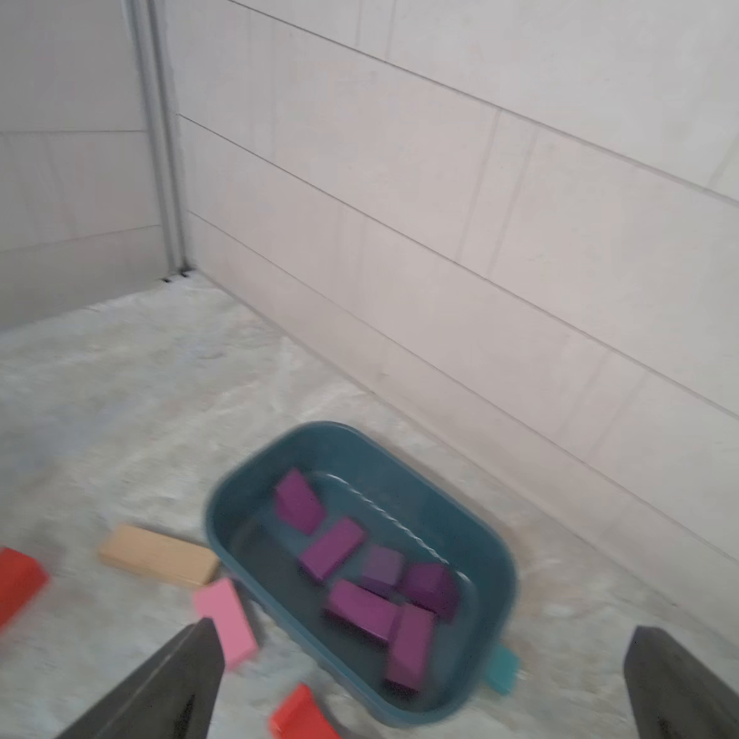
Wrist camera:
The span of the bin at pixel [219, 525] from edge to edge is 18cm.
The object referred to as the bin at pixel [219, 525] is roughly 26cm long.
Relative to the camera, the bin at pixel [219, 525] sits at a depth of 37cm.
